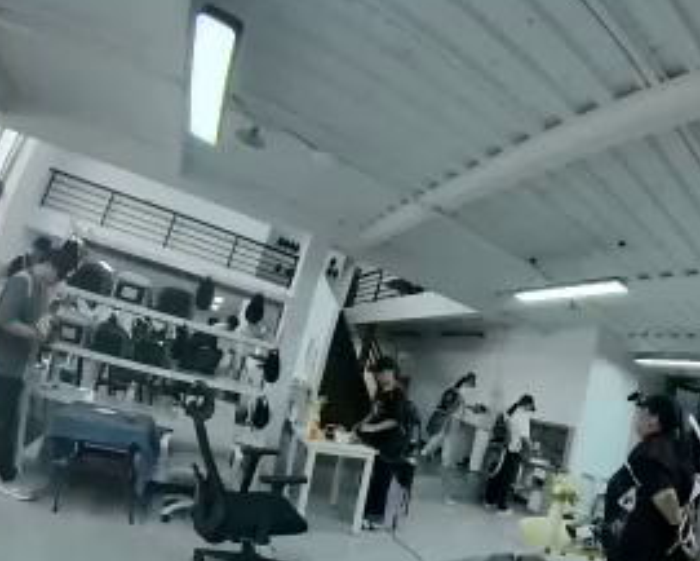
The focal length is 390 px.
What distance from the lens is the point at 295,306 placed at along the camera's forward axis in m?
4.010

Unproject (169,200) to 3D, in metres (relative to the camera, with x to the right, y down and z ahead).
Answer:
(-3.834, -1.721, 8.765)

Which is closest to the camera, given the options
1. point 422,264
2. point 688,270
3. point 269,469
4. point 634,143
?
point 634,143

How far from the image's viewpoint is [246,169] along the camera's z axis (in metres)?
3.787

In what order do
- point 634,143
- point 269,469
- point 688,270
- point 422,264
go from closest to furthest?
point 634,143, point 688,270, point 269,469, point 422,264

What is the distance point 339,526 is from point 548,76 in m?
3.530

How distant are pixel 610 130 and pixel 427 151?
128.6 centimetres

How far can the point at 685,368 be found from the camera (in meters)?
3.613

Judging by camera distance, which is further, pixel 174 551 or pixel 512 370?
pixel 512 370

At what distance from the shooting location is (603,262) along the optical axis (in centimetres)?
300.9

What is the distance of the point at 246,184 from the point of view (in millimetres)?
4061

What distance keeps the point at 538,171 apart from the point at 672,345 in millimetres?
3579

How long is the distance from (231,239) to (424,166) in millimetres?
7092

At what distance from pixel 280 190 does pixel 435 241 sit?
62.28 inches

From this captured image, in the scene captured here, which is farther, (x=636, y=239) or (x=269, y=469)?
(x=269, y=469)

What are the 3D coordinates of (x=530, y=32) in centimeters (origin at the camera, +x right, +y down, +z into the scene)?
(68.6, -113.0, 151.3)

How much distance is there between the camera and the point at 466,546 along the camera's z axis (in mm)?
2772

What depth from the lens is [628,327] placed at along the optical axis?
3.951 m

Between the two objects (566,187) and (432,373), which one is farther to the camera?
(432,373)

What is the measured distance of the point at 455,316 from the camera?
17.110 ft

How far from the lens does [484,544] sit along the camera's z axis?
284.5 centimetres

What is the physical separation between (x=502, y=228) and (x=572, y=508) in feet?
7.774

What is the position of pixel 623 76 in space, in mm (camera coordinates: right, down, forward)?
(1139, -1016, 1450)
